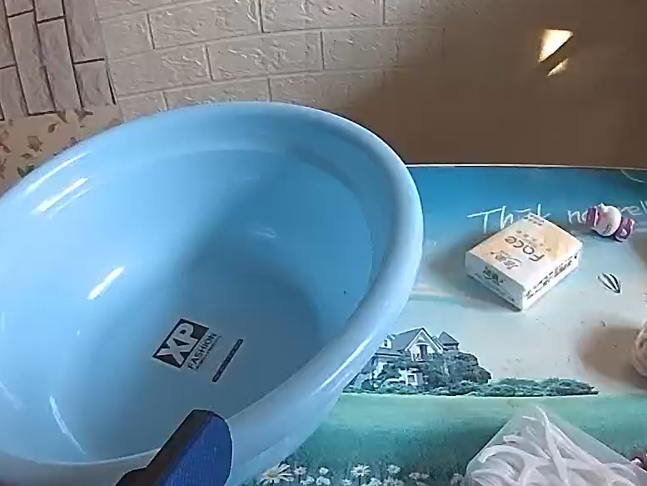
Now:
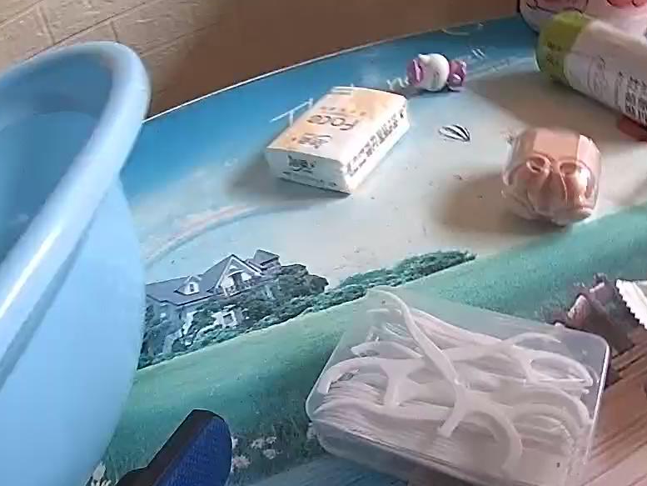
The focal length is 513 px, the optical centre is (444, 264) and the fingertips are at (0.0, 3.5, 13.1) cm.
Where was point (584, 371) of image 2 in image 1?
out of view
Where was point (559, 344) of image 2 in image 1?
[634, 476]
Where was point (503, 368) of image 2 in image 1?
[595, 481]
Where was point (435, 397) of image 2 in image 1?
out of view
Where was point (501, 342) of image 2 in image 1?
[600, 464]
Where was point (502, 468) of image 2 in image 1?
out of view
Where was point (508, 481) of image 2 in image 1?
out of view
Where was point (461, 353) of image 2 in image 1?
[574, 464]
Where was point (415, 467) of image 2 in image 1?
out of view
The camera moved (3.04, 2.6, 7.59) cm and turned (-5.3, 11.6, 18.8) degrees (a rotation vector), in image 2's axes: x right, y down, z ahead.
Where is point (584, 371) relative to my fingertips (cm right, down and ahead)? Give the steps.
In image 1: out of view, so can't triangulate
Depth by eye ~ 13.6 cm
Right of the camera ~ 3.9 cm
Down from the camera ~ 3.0 cm
Offset = (right, down, depth) - fingertips = (3.9, 3.0, 13.6) - (0.0, 3.5, 13.1) = (3.9, -0.5, 0.5) cm
Between the fingers? maybe
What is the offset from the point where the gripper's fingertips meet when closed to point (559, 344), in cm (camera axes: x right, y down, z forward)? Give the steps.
In image 1: (634, 476)
Lens distortion: too large to triangulate
Depth by eye ~ 14.3 cm
Right of the camera = (x - centre x) * depth / focal length = (559 - 444) * 14.3 / 513 = 3.2 cm
Down from the camera = (y - centre y) * depth / focal length = (344 - 264) * 14.3 / 513 = 2.2 cm
Offset = (right, down, depth) - fingertips = (3.2, 2.2, 14.3) - (0.0, 3.5, 13.1) = (3.2, -1.3, 1.2) cm
Between the fingers? maybe
